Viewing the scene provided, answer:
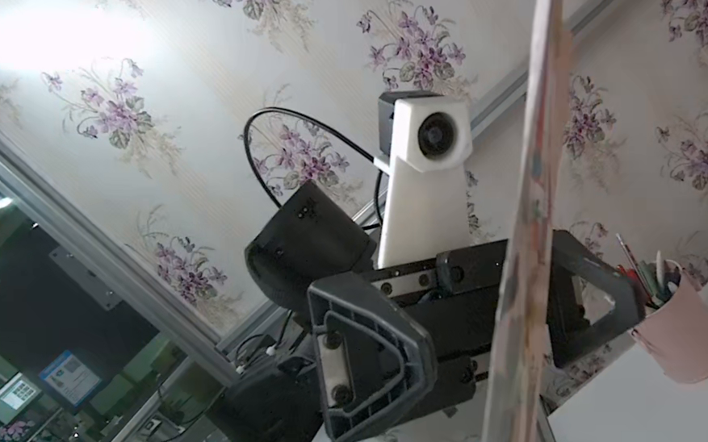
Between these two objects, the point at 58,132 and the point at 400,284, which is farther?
the point at 58,132

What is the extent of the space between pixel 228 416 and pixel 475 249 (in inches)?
15.87

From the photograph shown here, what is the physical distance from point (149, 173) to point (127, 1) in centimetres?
19.6

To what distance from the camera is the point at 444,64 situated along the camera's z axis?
70.9cm

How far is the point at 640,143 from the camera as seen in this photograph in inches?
27.98

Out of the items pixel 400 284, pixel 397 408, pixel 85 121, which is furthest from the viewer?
pixel 85 121

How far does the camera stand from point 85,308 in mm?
913

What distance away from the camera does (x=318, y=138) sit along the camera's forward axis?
75.1 cm

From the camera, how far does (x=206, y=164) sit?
2.525 feet

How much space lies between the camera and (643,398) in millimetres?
643

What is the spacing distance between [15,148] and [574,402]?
2.609 feet

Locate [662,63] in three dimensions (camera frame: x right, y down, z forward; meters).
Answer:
(0.426, -0.205, 0.677)

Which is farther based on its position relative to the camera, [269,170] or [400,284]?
[269,170]

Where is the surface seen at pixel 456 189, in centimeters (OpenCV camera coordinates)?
(5.4, -1.5, 27.1)

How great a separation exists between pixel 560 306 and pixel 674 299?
394 millimetres

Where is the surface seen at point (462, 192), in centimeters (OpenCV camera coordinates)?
(5.7, -1.4, 27.3)

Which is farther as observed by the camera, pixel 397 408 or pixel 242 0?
pixel 242 0

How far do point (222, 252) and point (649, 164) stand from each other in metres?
0.615

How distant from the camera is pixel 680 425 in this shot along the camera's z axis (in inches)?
22.50

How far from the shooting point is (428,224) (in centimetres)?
27.4

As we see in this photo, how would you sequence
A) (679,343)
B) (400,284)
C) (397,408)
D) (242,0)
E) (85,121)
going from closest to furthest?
(397,408), (400,284), (679,343), (242,0), (85,121)

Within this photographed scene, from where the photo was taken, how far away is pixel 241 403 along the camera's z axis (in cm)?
57.1

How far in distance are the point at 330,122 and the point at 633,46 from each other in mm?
422
